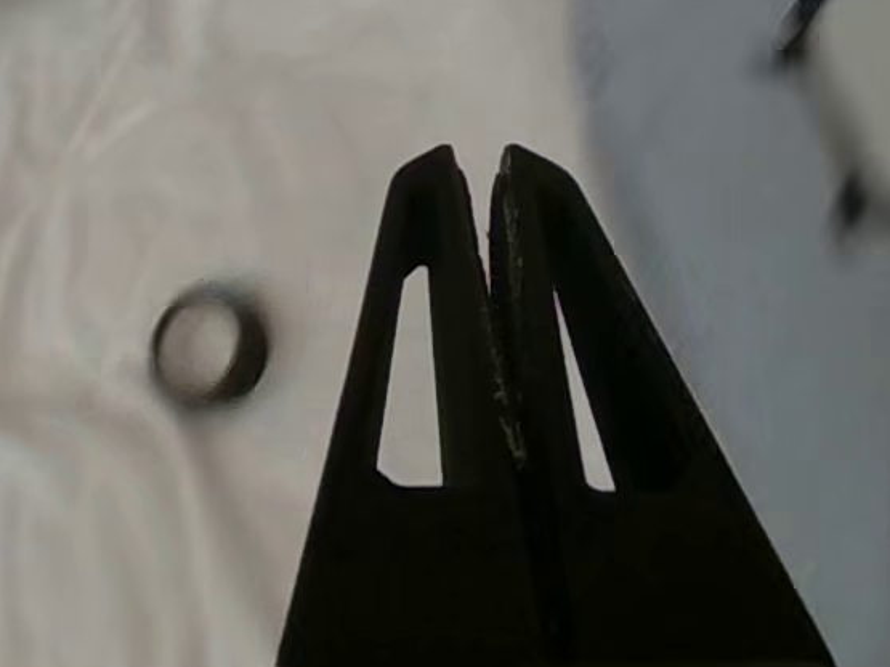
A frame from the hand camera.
1. What gripper opening do I need for the black tape roll? Roughly is fine. Tell me briefly.
The span of the black tape roll from edge to edge is 6 centimeters.
